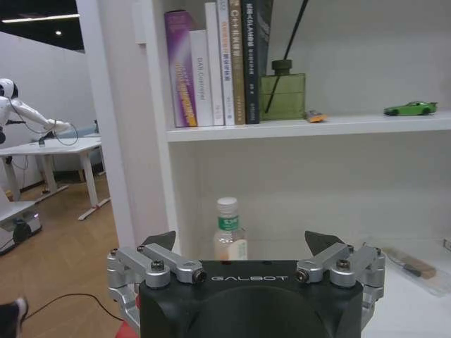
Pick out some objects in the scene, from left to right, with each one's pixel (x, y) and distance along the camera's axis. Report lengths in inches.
1. white table: [82, 147]; 113.9 in
2. purple book: [178, 24]; 19.1 in
3. white book: [199, 46]; 19.4 in
4. white book: [214, 31]; 18.9 in
5. white book: [226, 70]; 19.5 in
6. clear plastic bottle: [230, 243]; 21.1 in
7. brown book: [235, 13]; 18.4 in
8. black book: [256, 14]; 18.5 in
9. green glass diffuser bottle: [282, 94]; 21.9 in
10. orange toy car: [313, 116]; 20.2 in
11. white table: [406, 310]; 20.1 in
12. green toy car: [414, 108]; 19.7 in
13. clear plastic package: [415, 267]; 23.7 in

